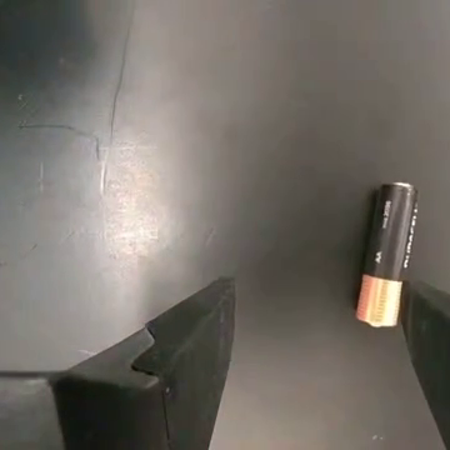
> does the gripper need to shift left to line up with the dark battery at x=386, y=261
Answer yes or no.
No
